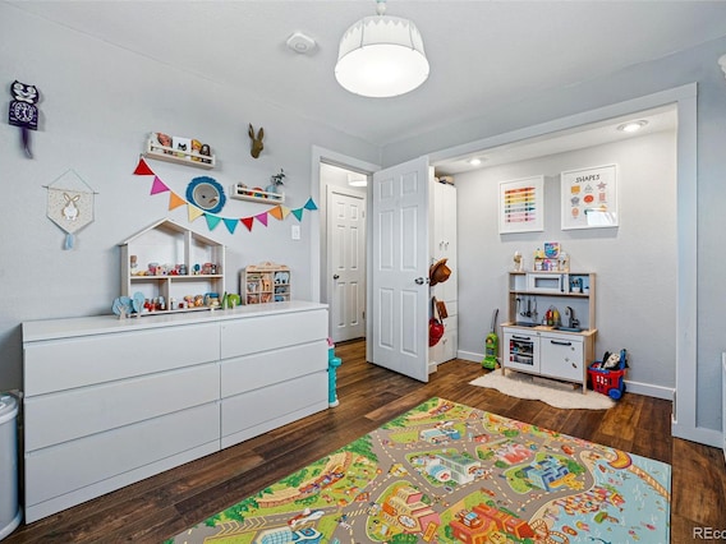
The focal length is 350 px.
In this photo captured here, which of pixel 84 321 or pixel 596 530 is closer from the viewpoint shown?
pixel 596 530

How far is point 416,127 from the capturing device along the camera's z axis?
11.9 feet

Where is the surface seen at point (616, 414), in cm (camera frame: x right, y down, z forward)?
(201, 113, 272)

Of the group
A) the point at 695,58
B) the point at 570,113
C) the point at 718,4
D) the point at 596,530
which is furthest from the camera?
the point at 570,113

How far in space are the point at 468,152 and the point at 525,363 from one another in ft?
7.15

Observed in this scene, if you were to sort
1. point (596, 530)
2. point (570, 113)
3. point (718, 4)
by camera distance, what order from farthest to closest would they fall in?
1. point (570, 113)
2. point (718, 4)
3. point (596, 530)

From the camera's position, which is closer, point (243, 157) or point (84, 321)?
point (84, 321)

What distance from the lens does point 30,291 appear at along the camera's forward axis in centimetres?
198

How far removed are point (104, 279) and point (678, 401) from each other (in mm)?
3852

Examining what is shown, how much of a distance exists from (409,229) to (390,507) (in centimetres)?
253

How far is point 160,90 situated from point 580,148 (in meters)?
3.84

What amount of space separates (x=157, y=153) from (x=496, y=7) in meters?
2.27

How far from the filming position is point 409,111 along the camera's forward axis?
3241 mm

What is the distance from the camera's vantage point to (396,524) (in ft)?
5.14

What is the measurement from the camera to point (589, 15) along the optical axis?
198 cm

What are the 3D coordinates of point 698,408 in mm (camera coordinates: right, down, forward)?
(2194, 889, 2243)

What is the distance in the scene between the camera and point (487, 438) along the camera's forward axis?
91.9 inches

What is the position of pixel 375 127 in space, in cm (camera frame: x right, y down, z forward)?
(13, -152, 362)

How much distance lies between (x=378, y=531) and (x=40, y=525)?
1.54 metres

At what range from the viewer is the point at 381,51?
4.56ft

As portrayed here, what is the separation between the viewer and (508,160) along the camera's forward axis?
3.98m

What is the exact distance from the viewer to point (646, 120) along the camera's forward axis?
288 centimetres

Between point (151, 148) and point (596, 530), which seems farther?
point (151, 148)
